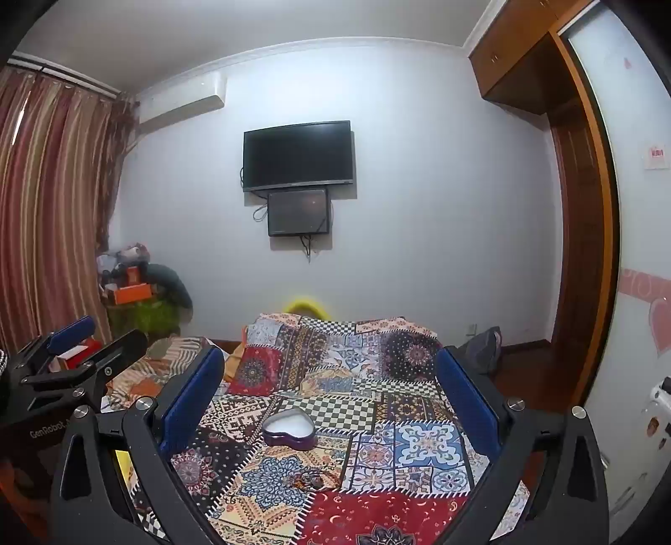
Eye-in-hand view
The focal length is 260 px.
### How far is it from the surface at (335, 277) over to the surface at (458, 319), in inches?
37.1 inches

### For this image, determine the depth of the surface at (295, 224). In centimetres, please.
160.6 centimetres

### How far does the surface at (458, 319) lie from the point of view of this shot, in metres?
1.689 metres

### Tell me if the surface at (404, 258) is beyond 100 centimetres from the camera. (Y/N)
Y

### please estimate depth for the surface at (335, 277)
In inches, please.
67.5 inches

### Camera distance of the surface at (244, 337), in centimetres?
96.3 centimetres

